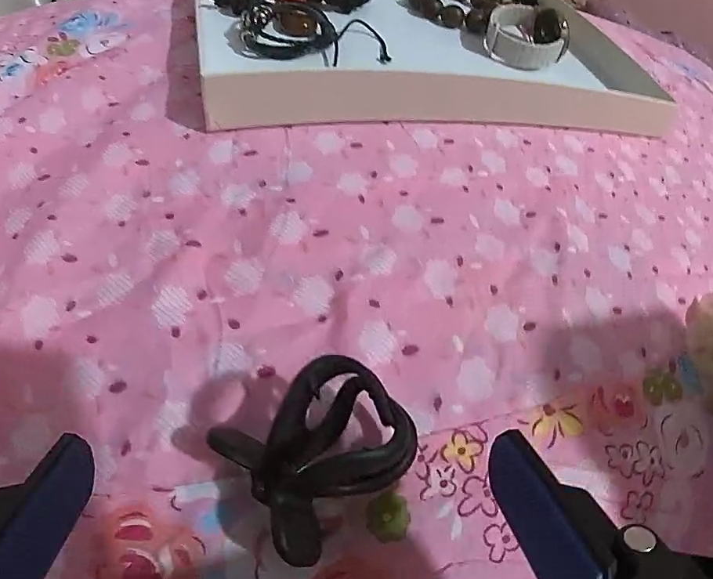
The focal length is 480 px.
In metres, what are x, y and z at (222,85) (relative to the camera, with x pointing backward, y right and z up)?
(-0.207, -0.060, 0.096)

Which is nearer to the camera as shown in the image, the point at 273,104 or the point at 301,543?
the point at 301,543

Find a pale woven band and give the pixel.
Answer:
(520,35)

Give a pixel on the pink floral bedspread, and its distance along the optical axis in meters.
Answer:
(132, 243), 0.180 meters

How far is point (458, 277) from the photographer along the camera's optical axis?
195 mm

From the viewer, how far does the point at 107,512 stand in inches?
4.73

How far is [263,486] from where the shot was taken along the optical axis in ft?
0.378

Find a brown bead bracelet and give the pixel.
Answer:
[454, 4]

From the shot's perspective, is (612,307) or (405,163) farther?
(405,163)

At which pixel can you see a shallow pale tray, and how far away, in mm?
(414, 98), 241 mm

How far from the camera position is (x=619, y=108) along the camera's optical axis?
276mm

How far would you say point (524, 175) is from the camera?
245 millimetres

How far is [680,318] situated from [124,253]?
258mm

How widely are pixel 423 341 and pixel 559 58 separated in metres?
0.283

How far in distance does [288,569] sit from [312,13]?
325mm

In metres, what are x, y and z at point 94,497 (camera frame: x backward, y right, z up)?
(-0.122, -0.078, -0.064)

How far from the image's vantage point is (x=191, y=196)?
0.201 m

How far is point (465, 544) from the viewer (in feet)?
0.434

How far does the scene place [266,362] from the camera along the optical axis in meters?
0.160

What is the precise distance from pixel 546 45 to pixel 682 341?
22.6 cm

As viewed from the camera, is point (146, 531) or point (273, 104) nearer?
point (146, 531)
